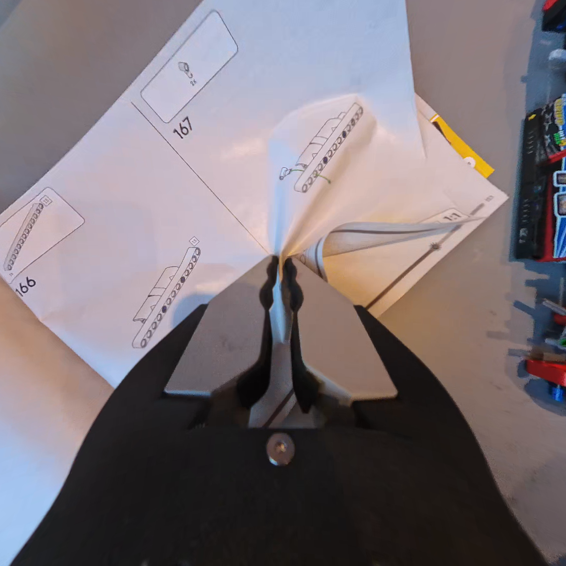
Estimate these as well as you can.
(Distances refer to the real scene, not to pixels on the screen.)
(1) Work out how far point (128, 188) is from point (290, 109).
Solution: 11.2 centimeters
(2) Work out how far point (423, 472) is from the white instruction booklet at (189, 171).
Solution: 16.9 centimeters
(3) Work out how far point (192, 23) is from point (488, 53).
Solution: 19.9 centimeters
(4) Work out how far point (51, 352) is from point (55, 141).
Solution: 13.0 centimeters
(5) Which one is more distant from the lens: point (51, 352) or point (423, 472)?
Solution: point (51, 352)
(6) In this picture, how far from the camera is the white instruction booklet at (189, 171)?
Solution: 14.7 centimeters
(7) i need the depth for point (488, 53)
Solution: 16.1 centimeters
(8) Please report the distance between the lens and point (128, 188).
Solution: 14.2 centimeters
